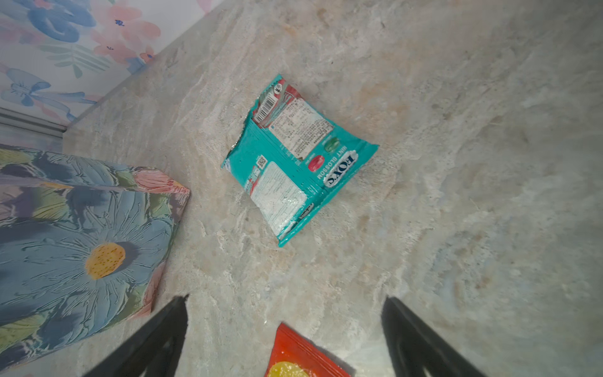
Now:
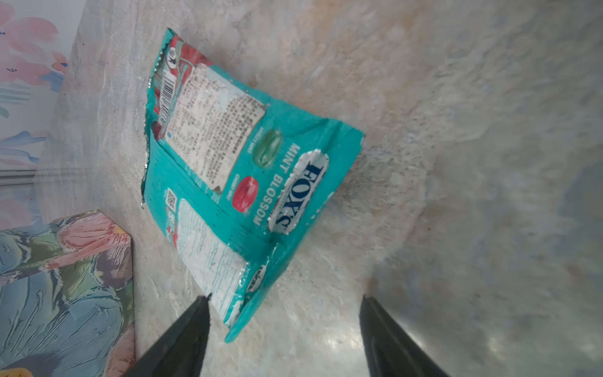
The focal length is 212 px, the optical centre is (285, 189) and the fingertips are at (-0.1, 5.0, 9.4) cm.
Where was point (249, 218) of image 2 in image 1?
[315, 174]
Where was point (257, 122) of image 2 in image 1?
[328, 132]
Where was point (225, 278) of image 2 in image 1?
[290, 206]
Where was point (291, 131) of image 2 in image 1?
[344, 140]
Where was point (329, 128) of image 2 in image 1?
[361, 142]
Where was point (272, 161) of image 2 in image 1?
[333, 150]
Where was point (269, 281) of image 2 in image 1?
[312, 214]
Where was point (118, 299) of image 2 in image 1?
[171, 231]
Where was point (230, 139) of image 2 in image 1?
[313, 136]
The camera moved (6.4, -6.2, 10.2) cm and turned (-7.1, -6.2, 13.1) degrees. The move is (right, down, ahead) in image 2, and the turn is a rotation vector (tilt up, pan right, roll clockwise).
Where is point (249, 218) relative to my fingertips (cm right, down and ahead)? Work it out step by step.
Match in image 1: (315, 174)
Lens distortion: small
Without the rotation = (315, 174) rotated by (7.1, 6.2, -13.1) degrees = (332, 137)
Disparity in x = 332 - 249 = 83 px
Pixels from centre = 332 - 285 = 47 px
Depth = (focal length * move right - pixels from centre * move ahead) / disparity = (212 * 6.4 - 47 * 10.2) / 83 = (1356.8 - 479.4) / 83 = 877.4 / 83 = 10.6 cm
Right of the camera = (x - centre x) * depth / focal length = (249 - 285) * 10.6 / 212 = -1.8 cm
Down from the camera = (y - centre y) * depth / focal length = (218 - 189) * 10.6 / 212 = 1.4 cm
Offset = (right, down, depth) - fingertips = (-1.8, 1.4, 10.6) - (-0.1, 5.0, 9.4) = (-1.7, -3.6, 1.2) cm
Between the fingers? no
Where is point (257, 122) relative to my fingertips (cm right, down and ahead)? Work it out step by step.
Match in image 1: (328, 132)
Lens distortion: small
Without the rotation = (328, 132) rotated by (7.1, 6.2, -13.1) degrees = (337, 89)
Disparity in x = 337 - 257 = 80 px
Pixels from centre = 337 - 285 = 52 px
Depth = (focal length * move right - pixels from centre * move ahead) / disparity = (212 * 6.4 - 52 * 10.2) / 80 = (1356.8 - 530.4) / 80 = 826.4 / 80 = 10.3 cm
Right of the camera: about -1.4 cm
Down from the camera: about -3.1 cm
Offset = (right, down, depth) - fingertips = (-1.4, -3.1, 10.3) - (-0.1, 5.0, 9.4) = (-1.3, -8.1, 0.9) cm
Between the fingers? no
